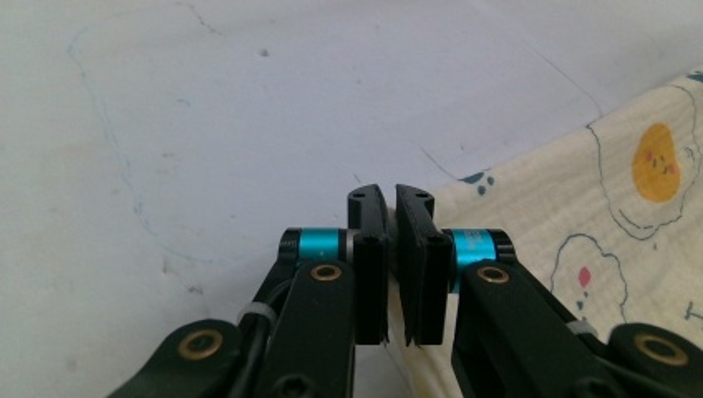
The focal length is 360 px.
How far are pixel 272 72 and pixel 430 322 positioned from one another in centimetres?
17.2

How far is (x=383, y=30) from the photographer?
0.814ft

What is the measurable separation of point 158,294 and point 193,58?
0.14 m

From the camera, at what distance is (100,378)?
4.44 inches

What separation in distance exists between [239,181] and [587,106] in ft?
0.75

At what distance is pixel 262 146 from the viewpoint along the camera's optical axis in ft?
0.57

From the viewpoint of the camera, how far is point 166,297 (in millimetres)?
129

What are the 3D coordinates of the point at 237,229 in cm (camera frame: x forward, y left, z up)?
(14.8, 4.7, -1.3)

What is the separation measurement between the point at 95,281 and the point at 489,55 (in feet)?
0.86

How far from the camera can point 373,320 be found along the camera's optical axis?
82 millimetres

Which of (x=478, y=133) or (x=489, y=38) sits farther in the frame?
(x=489, y=38)

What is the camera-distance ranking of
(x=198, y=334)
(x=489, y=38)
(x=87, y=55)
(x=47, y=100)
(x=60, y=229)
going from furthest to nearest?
(x=489, y=38), (x=87, y=55), (x=47, y=100), (x=60, y=229), (x=198, y=334)

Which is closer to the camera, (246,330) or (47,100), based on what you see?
(246,330)

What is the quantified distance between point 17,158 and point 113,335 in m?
0.09

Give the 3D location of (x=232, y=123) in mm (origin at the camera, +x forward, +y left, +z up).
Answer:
(179, 59, 38)

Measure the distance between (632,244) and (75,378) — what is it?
0.791ft

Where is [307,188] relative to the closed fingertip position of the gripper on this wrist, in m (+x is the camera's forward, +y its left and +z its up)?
(0.052, 0.030, 0.012)

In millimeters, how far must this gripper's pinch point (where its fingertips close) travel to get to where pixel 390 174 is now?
69

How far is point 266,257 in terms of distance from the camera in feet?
0.47

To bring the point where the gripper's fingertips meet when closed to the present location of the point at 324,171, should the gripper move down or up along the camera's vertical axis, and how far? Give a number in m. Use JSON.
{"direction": "up", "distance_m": 0.021}

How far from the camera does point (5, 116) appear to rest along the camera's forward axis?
0.16 meters

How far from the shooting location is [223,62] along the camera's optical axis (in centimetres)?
20.3

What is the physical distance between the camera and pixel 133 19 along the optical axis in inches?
8.28

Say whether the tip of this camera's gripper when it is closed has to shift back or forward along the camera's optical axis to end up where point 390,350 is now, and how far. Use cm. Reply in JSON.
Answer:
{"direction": "forward", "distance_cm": 1.9}

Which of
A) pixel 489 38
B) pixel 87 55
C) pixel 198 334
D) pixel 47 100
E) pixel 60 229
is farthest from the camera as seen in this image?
pixel 489 38

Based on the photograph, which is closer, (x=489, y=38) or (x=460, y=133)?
(x=460, y=133)

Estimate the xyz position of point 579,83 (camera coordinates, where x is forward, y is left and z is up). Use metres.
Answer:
(0.255, -0.162, 0.082)
